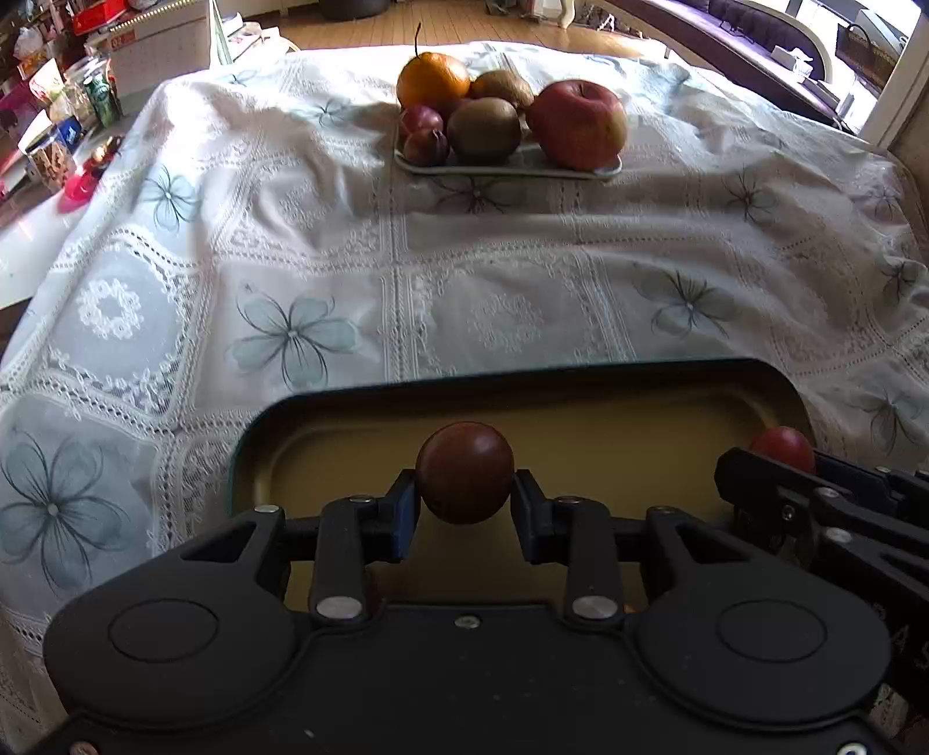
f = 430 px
Query: If the robot picked up the dark plum and carried it to the yellow tray at x=580, y=419, would that object end up farther from the camera or closer to it than where it started?
Result: farther
Query: The dark plum is the goal: which vertical direction on screen gets the white plate at x=505, y=169 there?
Result: down
Query: With the yellow tray at x=580, y=419 as the fixed target, is the white plate at x=505, y=169 moved down or up in the image?
Result: down
Query: in terms of distance from the camera, is the white plate at x=505, y=169 farther or closer than the dark plum?
Result: farther
Query: Do you think the dark plum is too wide for the gripper fingers if they open to 0.05 m?
Result: nope
